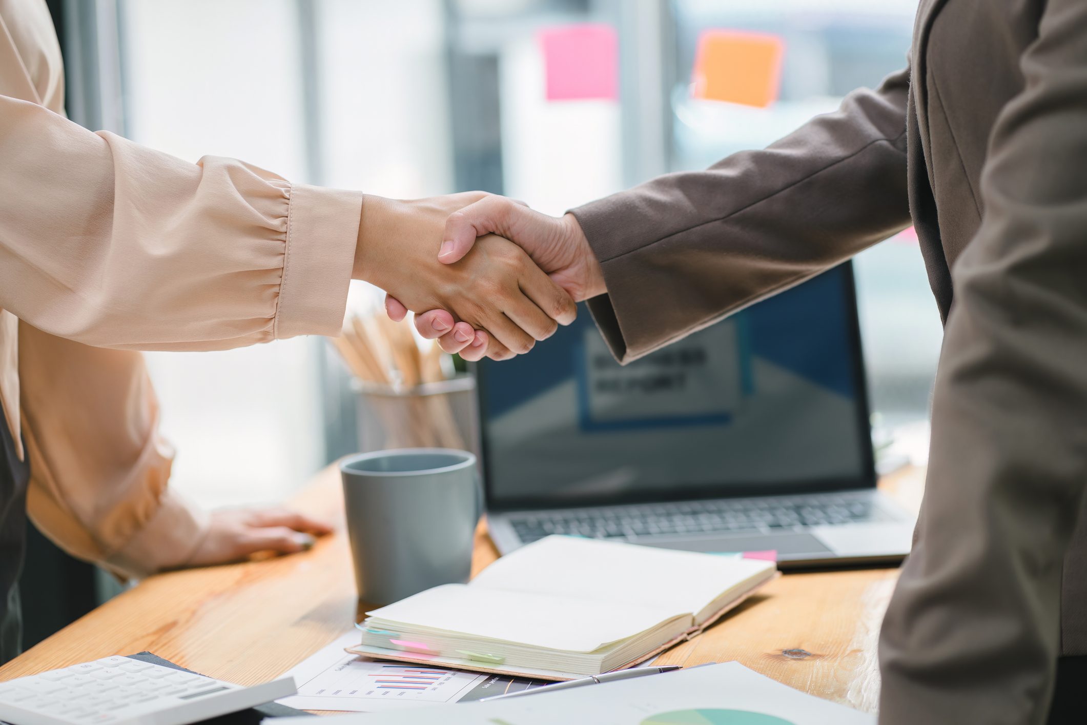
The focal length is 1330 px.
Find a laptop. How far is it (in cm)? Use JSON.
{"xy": [698, 439], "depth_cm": 106.8}
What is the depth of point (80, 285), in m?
0.774
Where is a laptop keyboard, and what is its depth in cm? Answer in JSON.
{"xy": [699, 517], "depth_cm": 100.1}
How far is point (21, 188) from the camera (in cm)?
75.4
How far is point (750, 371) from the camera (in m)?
1.087
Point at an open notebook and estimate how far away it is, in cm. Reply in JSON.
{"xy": [564, 608], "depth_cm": 75.3}
